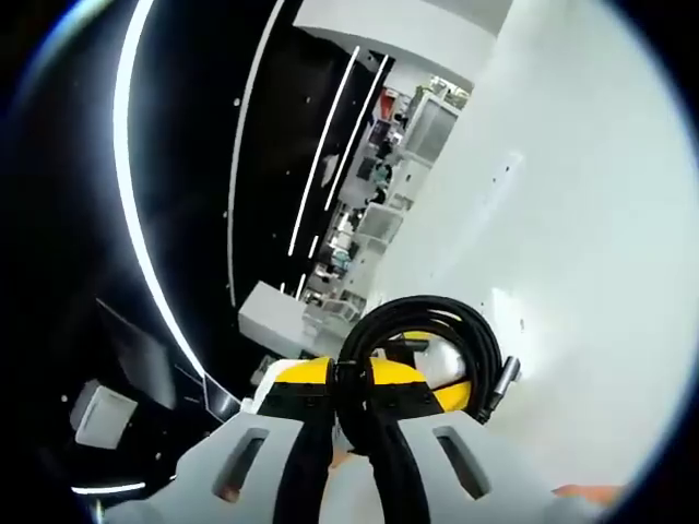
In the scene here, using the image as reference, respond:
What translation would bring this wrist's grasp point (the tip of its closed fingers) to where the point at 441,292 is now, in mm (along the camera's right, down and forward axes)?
(159, 2, 270)

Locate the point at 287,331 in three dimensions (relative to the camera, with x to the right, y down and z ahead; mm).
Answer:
(-1286, 1486, 4592)

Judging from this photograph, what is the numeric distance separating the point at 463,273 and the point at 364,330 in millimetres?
285

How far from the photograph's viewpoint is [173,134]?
1.572 meters

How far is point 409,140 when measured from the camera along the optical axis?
1.410m

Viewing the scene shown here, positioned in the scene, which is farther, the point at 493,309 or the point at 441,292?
the point at 441,292

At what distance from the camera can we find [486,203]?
351mm

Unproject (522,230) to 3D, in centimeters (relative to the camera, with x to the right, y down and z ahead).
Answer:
(21.9, -3.8, 22.9)

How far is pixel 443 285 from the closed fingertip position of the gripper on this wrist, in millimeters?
317

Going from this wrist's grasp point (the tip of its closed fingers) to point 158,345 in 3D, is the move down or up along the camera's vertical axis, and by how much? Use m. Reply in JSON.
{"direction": "down", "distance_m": 1.279}

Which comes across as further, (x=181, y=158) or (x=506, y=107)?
(x=181, y=158)

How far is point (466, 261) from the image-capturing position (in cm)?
35.1

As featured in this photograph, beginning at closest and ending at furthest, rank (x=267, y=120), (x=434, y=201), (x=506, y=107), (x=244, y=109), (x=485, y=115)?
1. (x=506, y=107)
2. (x=485, y=115)
3. (x=434, y=201)
4. (x=244, y=109)
5. (x=267, y=120)

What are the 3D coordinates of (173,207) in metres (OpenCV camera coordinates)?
(-2.145, -0.647, 2.164)

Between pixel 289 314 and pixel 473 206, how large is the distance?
484.5 centimetres

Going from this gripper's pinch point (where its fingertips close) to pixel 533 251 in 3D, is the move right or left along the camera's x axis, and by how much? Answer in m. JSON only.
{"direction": "right", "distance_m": 0.196}

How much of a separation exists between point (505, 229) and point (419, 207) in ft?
2.079

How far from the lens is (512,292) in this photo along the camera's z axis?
0.212 meters

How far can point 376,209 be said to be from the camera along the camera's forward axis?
8.759ft

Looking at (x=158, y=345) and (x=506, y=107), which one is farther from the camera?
(x=158, y=345)

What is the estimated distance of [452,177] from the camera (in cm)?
60.3

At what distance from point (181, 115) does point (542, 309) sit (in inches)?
108.65

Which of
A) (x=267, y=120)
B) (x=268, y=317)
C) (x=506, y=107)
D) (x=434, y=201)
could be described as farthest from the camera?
(x=268, y=317)

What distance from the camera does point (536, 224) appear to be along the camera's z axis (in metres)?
0.204

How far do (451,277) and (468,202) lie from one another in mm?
177

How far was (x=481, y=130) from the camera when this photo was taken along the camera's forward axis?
1.571 ft

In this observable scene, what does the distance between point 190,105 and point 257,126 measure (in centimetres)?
138.2
